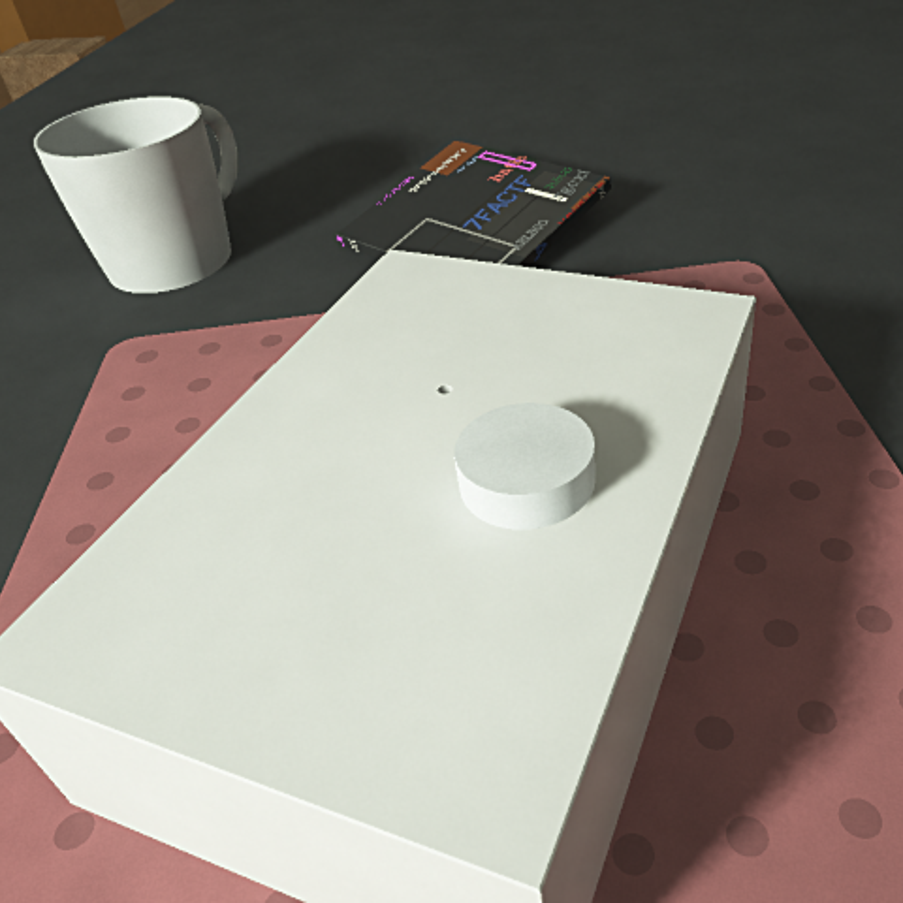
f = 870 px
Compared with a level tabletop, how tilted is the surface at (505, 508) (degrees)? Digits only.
90

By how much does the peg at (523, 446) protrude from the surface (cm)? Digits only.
1.3

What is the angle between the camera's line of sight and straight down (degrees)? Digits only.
50

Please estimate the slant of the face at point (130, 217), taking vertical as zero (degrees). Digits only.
5

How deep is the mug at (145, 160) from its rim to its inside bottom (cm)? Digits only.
7.3

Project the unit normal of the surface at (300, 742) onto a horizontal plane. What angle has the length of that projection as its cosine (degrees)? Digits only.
90

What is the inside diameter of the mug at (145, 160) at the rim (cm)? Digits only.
8.1

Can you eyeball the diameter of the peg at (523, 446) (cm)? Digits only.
3.8

